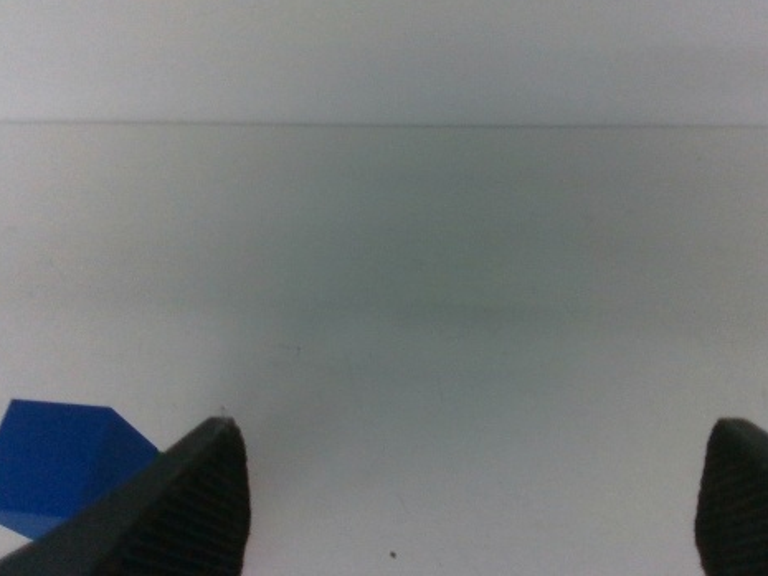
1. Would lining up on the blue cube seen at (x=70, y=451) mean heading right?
No.
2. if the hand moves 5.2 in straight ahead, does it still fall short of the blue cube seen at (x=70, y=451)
Yes.
